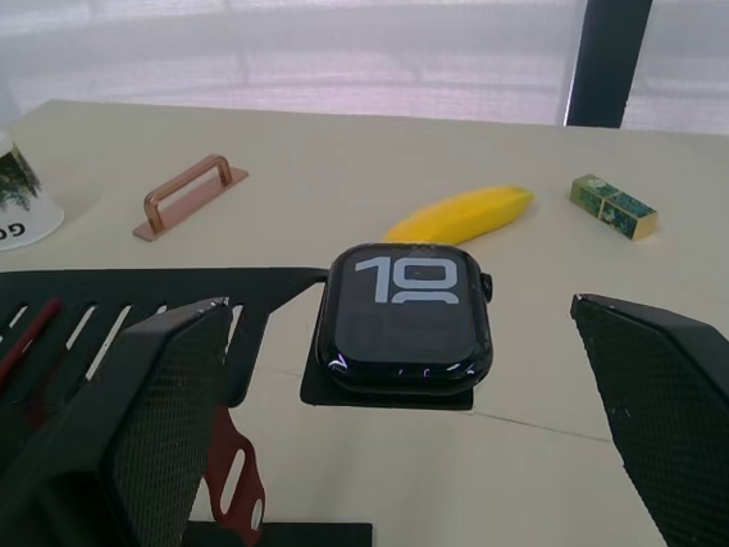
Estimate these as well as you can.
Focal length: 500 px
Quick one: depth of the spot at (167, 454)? 2.8 in, roughly.
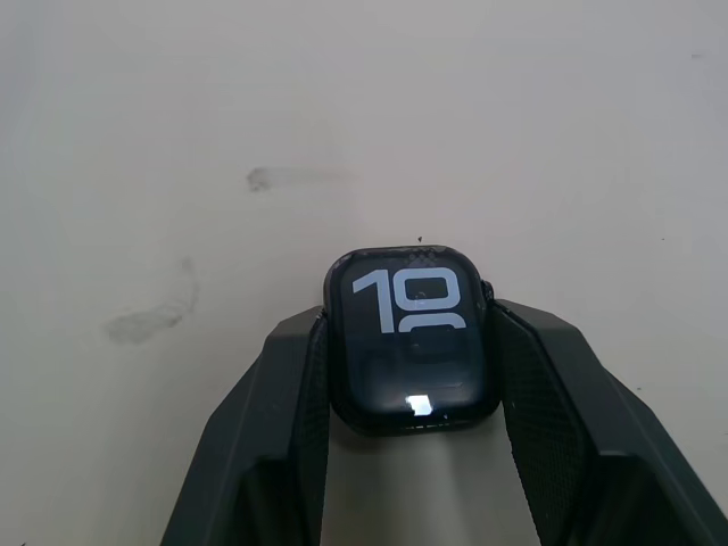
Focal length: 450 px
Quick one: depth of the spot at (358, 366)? 3.6 in, roughly.
